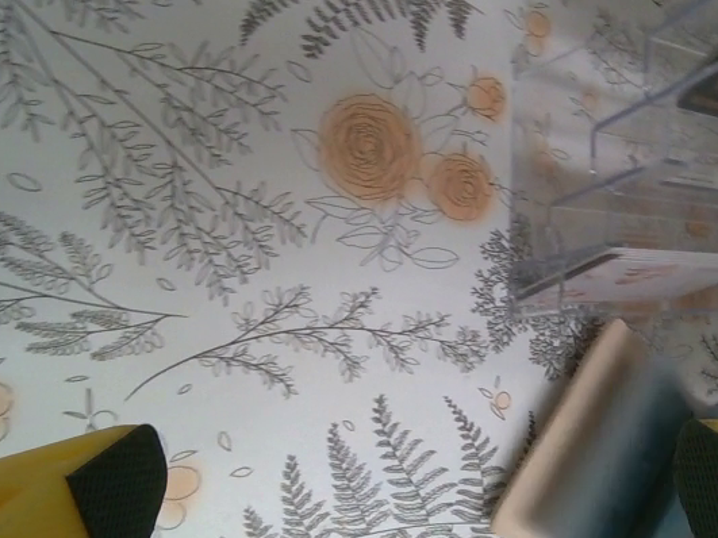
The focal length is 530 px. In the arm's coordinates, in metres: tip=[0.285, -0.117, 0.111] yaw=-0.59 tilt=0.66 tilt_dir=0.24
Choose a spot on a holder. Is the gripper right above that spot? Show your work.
Holder: pixel (634, 218)
Spot straight below the gripper: (285, 363)
Gap right in the image ≈ 0.169 m
Gap up in the image ≈ 0.054 m
Image right, in the arm's axes = (cos(yaw), sin(yaw)) = (cos(-0.59), sin(-0.59)) = (0.831, -0.556)
Image up, in the arm's axes = (-sin(yaw), cos(yaw)) = (0.556, 0.831)
Move = gap right × image right + gap up × image up = 0.169 × (0.831, -0.556) + 0.054 × (0.556, 0.831) = (0.170, -0.049) m
New position = tip + move = (0.285, -0.117) + (0.170, -0.049) = (0.455, -0.166) m
Distance to move = √(0.170² + (-0.049)²) = 0.177 m
Lined up (within 0.02 m)? 0.177 ≥ 0.02, so no
